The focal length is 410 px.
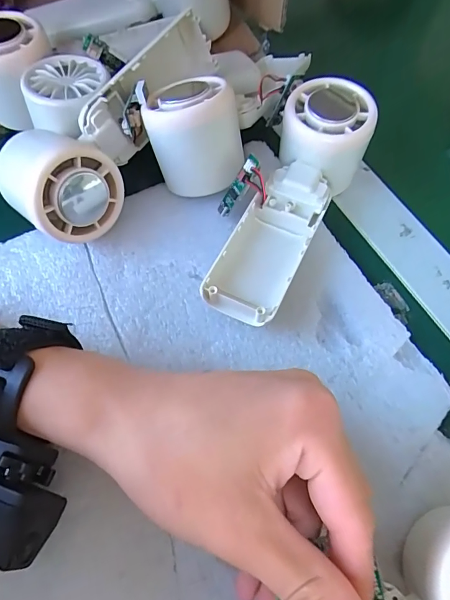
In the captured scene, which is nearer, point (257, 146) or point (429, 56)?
point (257, 146)

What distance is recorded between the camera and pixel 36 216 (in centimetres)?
22.3

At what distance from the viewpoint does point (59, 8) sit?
0.325m

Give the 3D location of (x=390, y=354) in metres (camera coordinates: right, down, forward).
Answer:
(0.091, 0.030, 0.227)

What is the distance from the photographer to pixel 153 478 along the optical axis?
13.5cm

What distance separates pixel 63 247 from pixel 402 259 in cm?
21.6

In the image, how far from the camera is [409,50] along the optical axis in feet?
2.536

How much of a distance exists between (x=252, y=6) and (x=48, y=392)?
0.362 metres

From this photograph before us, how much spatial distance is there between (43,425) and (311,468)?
96 mm

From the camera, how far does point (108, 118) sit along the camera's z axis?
243 millimetres

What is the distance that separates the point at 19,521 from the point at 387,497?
0.161 meters

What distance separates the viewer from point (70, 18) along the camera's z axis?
324 millimetres

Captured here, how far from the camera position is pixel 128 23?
12.49 inches

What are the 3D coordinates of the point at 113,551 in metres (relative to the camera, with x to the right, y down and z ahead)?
(-0.050, 0.113, 0.185)

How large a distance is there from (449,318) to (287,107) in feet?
0.539

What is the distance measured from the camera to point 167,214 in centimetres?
26.7

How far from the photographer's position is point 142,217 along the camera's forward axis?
0.266m

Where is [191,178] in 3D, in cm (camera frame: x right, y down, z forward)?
(-2.1, -7.5, 25.4)

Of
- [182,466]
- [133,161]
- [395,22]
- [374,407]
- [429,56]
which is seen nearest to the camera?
[182,466]

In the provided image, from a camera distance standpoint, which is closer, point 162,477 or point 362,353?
point 162,477

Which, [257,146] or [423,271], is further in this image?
[257,146]

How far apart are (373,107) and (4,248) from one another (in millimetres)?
242

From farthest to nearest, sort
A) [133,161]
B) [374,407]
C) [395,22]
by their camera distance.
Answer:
[395,22], [133,161], [374,407]
